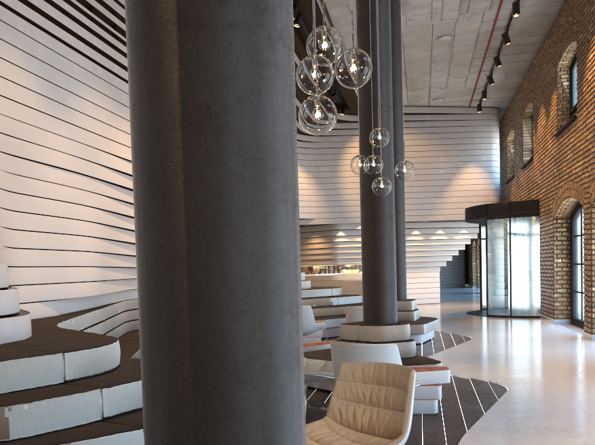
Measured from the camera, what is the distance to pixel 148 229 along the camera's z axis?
126 centimetres

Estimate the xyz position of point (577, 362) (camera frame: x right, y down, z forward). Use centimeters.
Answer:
(364, 182, 766)

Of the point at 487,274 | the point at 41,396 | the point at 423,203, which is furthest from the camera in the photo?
the point at 423,203

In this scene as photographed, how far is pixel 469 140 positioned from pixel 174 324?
18905mm

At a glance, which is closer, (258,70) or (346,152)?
(258,70)

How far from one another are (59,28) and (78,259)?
8.36 feet

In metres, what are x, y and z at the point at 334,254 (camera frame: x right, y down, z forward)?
(1.20, 1.04, 19.39)

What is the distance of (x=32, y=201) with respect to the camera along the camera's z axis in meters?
6.11

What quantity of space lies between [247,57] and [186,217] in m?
0.35

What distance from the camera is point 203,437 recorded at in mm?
1174

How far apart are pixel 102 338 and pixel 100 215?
3.91 metres

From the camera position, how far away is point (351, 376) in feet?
11.6

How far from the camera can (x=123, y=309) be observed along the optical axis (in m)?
9.36

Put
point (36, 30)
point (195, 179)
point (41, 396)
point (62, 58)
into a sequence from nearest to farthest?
point (195, 179), point (41, 396), point (36, 30), point (62, 58)

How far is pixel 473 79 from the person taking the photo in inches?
644

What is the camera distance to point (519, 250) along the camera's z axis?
1426cm

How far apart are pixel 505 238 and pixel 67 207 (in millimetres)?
10838

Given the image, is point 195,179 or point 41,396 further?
point 41,396

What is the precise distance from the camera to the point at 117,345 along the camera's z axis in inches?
148

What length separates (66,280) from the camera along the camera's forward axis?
6557 mm

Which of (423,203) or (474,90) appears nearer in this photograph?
(474,90)

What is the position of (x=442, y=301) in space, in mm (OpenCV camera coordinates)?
(5282, 2859, 21667)

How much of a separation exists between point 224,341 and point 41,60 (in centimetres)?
622
